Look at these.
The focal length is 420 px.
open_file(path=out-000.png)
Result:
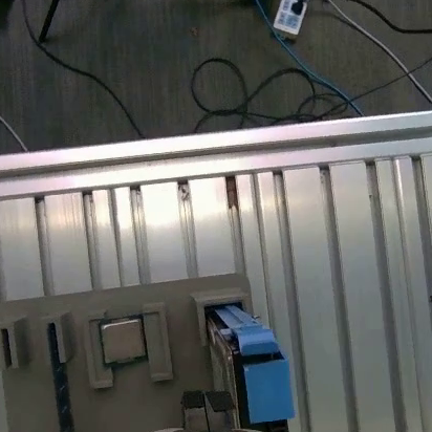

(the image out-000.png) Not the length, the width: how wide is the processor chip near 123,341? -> roughly 0.03 m
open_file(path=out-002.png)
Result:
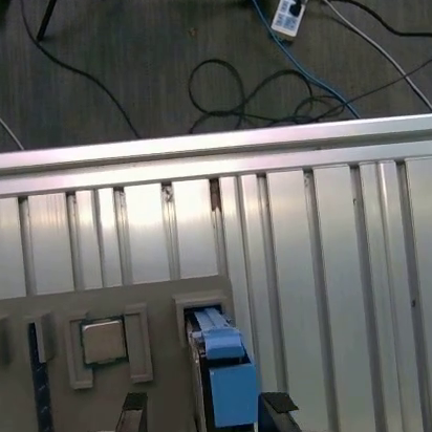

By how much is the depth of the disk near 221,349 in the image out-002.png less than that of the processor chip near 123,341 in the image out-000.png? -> 0.14 m
